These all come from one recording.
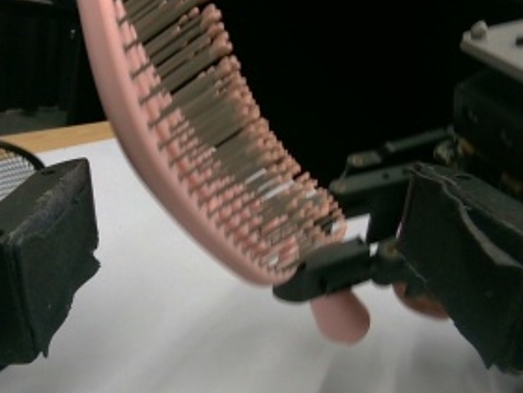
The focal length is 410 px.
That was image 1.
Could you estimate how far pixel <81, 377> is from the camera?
Approximately 20.4cm
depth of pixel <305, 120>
Approximately 119.2cm
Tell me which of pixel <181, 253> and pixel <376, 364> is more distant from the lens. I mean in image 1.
Pixel <181, 253>
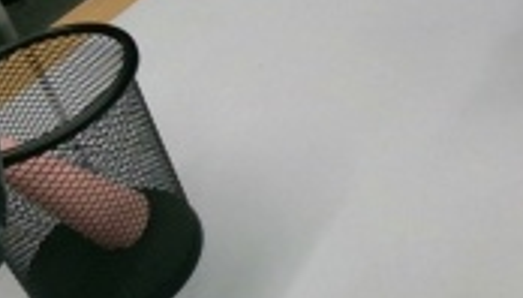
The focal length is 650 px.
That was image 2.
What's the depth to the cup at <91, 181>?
Approximately 22.8cm
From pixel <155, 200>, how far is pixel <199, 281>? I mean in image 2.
Approximately 4.5cm
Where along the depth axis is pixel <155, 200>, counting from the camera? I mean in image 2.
Approximately 25.4cm
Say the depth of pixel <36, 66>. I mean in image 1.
Approximately 208.0cm
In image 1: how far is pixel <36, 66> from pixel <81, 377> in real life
Approximately 233.4cm
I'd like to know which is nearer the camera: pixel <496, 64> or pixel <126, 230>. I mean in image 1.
Pixel <496, 64>
